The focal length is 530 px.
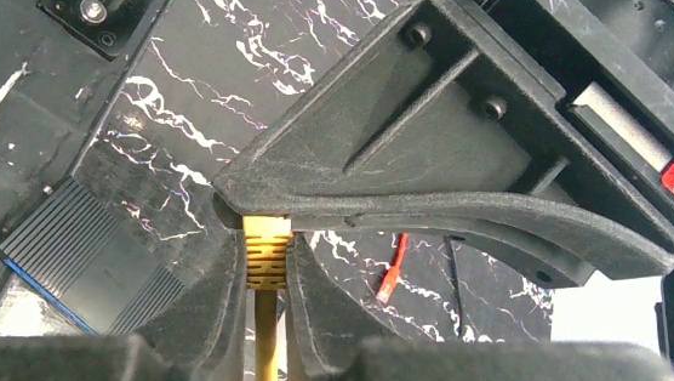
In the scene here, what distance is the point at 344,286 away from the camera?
533mm

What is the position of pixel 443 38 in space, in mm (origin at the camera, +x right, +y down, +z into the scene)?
(29, -43, 150)

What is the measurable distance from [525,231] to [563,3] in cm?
6.7

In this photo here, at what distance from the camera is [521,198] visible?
145 mm

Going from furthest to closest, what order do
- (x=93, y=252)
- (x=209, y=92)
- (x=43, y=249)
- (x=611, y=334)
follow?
(x=611, y=334) → (x=209, y=92) → (x=93, y=252) → (x=43, y=249)

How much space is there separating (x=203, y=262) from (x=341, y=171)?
1.009 ft

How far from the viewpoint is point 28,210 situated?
13.20 inches

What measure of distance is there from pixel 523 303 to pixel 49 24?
688 mm

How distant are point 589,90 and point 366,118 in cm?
5.9

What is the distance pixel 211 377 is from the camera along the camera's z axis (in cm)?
4.2

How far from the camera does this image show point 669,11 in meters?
0.167

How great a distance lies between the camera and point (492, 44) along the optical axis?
0.146m

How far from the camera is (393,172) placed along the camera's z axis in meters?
0.148

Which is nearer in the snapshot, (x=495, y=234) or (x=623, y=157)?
(x=623, y=157)

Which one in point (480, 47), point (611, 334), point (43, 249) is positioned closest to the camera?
point (480, 47)

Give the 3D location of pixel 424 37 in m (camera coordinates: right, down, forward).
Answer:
(0.024, -0.043, 0.151)

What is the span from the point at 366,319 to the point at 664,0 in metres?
0.145

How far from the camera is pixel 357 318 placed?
8.7 centimetres

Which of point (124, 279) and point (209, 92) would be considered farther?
point (209, 92)

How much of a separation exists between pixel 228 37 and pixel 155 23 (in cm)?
7.4

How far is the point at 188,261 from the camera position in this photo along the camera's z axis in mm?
415

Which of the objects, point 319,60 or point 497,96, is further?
point 319,60

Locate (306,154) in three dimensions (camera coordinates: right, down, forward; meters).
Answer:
(-0.009, -0.010, 0.144)
